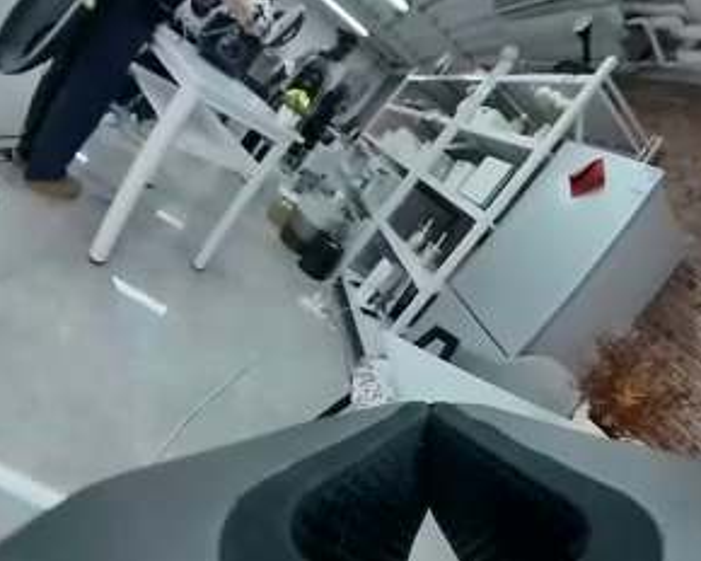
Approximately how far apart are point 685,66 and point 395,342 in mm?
2285

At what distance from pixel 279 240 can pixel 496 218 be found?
1.680 metres

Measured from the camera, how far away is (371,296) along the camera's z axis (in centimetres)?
224.2

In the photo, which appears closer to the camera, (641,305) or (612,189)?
(612,189)

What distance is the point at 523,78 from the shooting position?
69.76 inches

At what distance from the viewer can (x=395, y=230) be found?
7.618ft

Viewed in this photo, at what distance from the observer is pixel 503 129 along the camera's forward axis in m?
1.850

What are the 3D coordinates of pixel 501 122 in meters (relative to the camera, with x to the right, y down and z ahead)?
(0.867, -0.922, 1.878)

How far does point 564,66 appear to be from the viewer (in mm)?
1475

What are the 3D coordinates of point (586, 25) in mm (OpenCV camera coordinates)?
(1392, -1544, 1590)

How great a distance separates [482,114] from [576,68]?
703 millimetres

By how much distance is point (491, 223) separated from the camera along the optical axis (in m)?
1.525

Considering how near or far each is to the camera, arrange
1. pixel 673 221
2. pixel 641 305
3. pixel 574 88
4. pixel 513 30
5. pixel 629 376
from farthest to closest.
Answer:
pixel 513 30 > pixel 574 88 > pixel 641 305 > pixel 673 221 > pixel 629 376

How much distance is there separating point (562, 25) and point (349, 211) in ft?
7.204

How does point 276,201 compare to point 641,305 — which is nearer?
point 641,305

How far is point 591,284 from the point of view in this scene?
1105 mm

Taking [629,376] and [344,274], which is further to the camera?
[344,274]

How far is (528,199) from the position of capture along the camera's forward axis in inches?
55.94

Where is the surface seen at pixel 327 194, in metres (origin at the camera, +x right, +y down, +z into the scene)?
(-0.213, -0.748, 3.186)

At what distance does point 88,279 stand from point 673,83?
3.195 m

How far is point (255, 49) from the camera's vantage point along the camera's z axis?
1.512m

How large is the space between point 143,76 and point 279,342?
136.5 centimetres

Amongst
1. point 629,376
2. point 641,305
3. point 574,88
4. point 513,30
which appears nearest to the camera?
point 629,376
